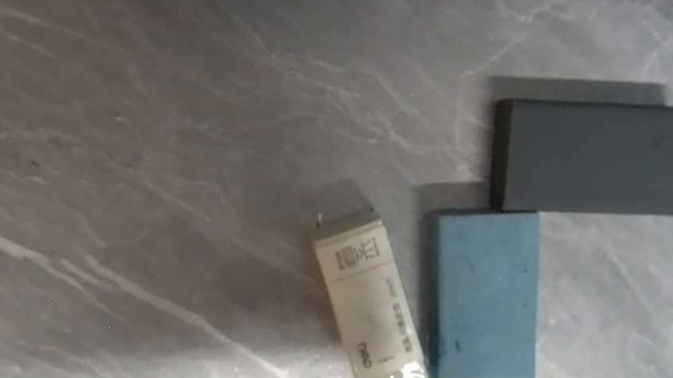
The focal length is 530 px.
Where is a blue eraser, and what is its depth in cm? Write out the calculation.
Pixel: (482, 242)
Edge pixels: (434, 306), (535, 308)
Size in pixels = √((535 - 434)² + (308 - 306)²) = 101 px
Actual size ≈ 2.5 cm
Depth = focal length · actual size / size in pixels = 530 · 2.5 / 101 = 13.1 cm
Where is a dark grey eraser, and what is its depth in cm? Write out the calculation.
Pixel: (582, 157)
Edge pixels: (589, 211), (594, 104)
Size in pixels = √((594 - 589)² + (211 - 104)²) = 107 px
Actual size ≈ 2.4 cm
Depth = focal length · actual size / size in pixels = 530 · 2.4 / 107 = 11.9 cm
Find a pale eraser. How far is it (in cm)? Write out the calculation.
Pixel: (355, 253)
Edge pixels: (336, 322), (407, 301)
Size in pixels = √((407 - 336)² + (322 - 301)²) = 74 px
Actual size ≈ 1.7 cm
Depth = focal length · actual size / size in pixels = 530 · 1.7 / 74 = 12.2 cm
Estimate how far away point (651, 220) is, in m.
0.138
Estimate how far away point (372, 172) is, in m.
0.133
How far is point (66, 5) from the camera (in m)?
0.126
